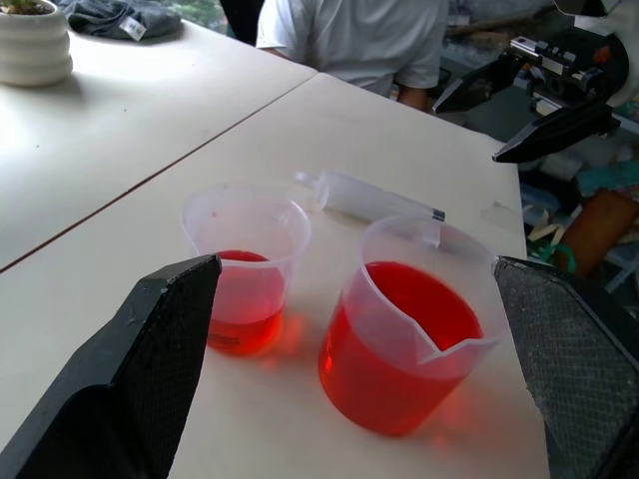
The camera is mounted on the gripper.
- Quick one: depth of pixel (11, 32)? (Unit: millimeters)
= 399
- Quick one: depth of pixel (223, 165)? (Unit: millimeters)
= 419
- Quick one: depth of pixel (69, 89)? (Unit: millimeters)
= 457
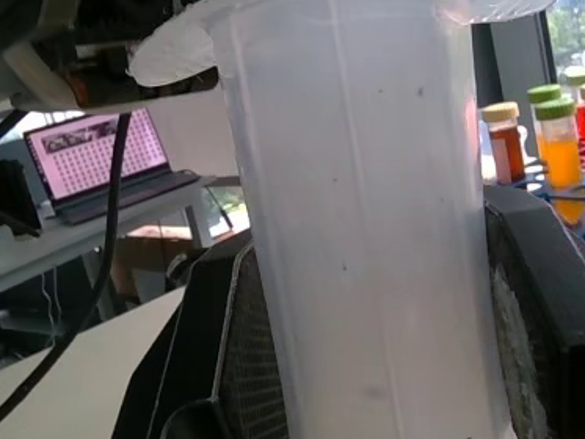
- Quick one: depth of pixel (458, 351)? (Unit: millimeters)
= 81
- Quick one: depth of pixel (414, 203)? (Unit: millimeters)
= 78
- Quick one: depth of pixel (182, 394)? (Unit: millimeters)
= 64
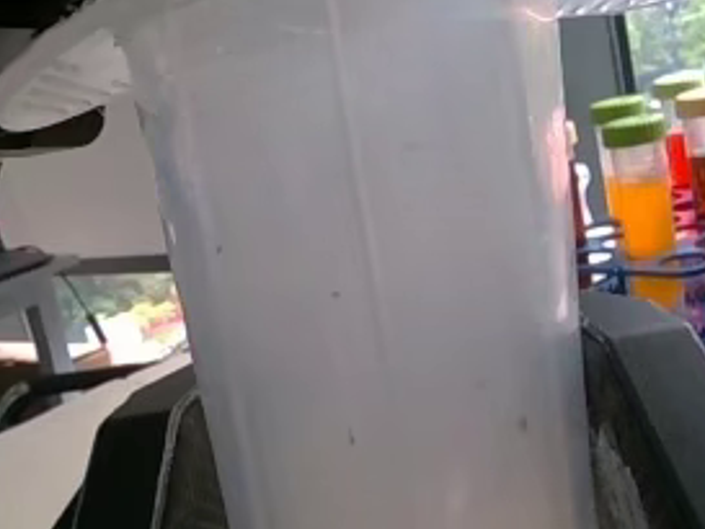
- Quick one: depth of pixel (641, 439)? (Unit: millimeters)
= 73
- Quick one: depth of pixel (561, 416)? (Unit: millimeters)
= 81
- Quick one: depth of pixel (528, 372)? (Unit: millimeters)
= 80
